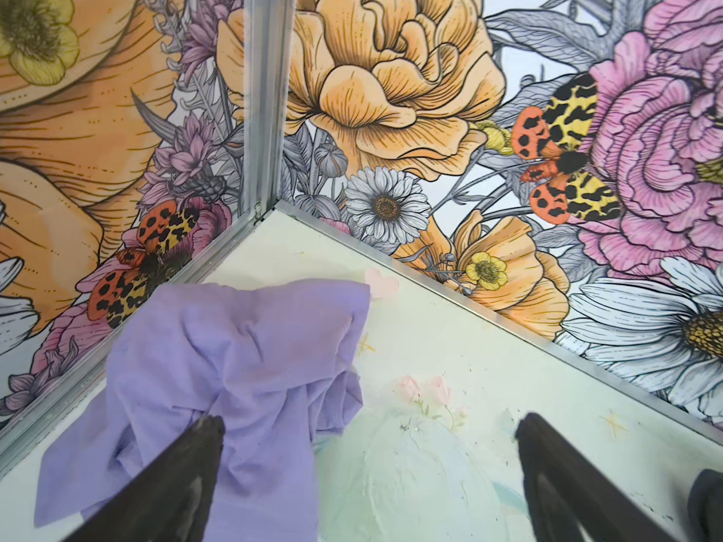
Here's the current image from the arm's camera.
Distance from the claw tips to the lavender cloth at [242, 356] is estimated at 17.0 centimeters.
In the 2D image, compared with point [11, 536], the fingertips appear higher.
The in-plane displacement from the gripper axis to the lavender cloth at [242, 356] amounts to 8.9 centimeters to the left and 8.4 centimeters down.
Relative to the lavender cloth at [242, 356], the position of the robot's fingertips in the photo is lower.
